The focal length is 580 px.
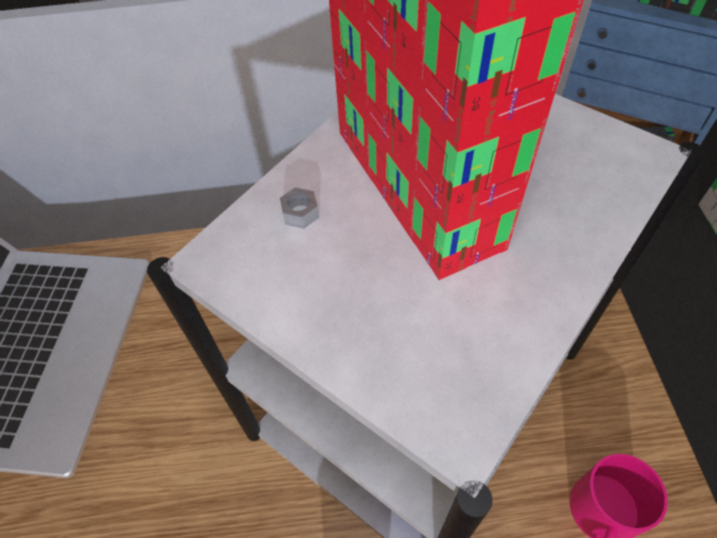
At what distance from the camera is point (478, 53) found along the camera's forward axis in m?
0.248

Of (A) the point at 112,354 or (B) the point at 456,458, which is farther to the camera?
(A) the point at 112,354

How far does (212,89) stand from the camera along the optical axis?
0.854 m

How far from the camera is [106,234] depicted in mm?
1091

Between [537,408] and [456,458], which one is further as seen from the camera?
[537,408]

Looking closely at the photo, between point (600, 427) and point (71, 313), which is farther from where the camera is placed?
point (71, 313)

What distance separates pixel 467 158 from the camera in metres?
0.302

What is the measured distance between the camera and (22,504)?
673 mm

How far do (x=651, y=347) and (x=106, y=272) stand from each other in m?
1.455

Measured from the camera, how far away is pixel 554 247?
408 millimetres

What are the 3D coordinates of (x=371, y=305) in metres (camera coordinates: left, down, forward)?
(-0.009, 0.024, 0.386)

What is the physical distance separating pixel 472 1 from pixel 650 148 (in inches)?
11.52

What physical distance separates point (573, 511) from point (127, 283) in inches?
25.48

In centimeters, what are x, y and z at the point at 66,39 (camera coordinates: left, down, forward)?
(38.5, -30.3, 76.2)

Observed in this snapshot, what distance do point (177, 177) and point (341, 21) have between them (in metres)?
0.687

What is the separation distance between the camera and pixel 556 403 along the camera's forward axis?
2.357ft

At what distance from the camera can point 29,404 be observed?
28.70 inches
